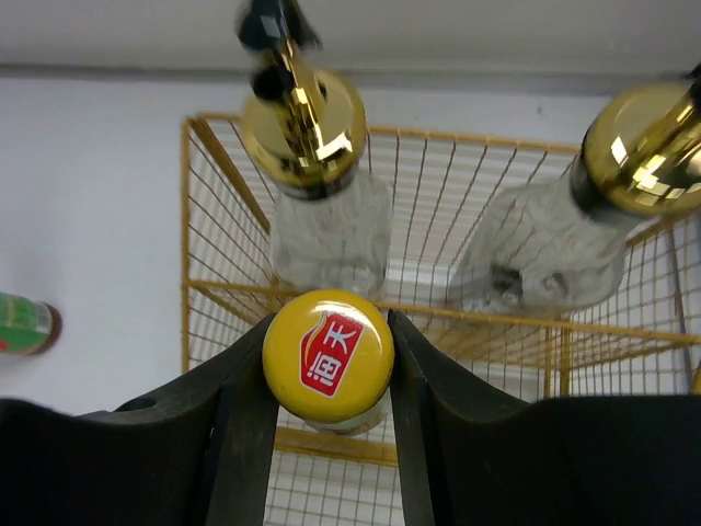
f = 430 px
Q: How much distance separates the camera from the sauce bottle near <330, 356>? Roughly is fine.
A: 10 centimeters.
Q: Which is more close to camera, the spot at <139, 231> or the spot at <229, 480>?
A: The spot at <229, 480>.
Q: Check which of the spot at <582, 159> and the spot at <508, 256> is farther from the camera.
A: The spot at <508, 256>.
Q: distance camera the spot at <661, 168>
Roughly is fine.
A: 11 centimeters.
